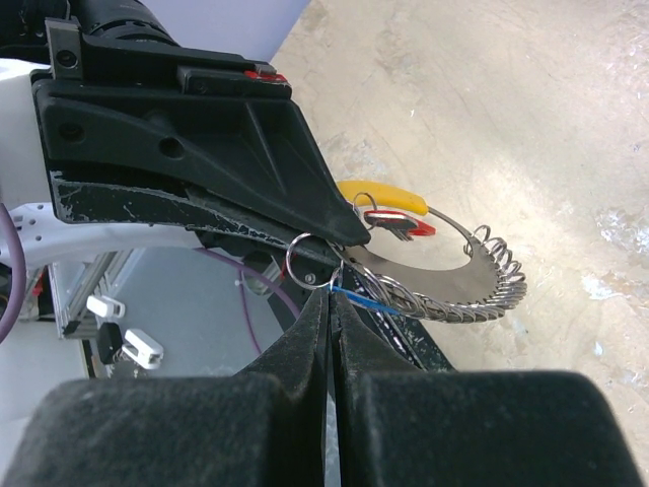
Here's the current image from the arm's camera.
Q1. how far is point column 302, row 89 from point column 543, row 126 in real life
Use centimetres. Tell me briefly.
A1. Looks like 34cm.

Q2. I want to know how far point column 424, row 276 is from the camera. Use centimetres. Answer in a sentence.
A2. The camera is 18cm from point column 424, row 276.

Q3. how about point column 357, row 165, is it farther than 30cm from the camera
(Y/N)
A3. Y.

Q4. What's the as-the-crow-flies distance from point column 31, row 16 to point column 357, row 165? Use centimetres. Answer in a sentence.
A4. I'd say 36cm.

